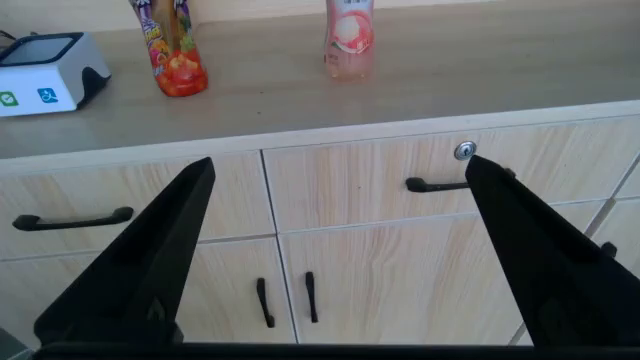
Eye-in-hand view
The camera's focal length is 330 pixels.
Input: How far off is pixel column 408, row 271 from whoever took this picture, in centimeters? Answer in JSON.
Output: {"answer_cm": 41.0}
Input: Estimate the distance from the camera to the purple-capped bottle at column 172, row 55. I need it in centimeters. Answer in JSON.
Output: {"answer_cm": 32.3}
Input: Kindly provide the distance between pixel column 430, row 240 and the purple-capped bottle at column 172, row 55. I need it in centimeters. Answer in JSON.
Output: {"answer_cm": 34.0}
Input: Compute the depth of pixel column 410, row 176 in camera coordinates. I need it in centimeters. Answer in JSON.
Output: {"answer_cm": 30.9}
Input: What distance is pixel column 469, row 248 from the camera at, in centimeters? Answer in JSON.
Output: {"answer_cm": 39.6}
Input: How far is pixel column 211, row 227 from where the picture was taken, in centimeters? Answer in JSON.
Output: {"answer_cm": 31.7}
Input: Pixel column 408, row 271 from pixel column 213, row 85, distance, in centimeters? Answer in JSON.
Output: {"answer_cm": 32.5}
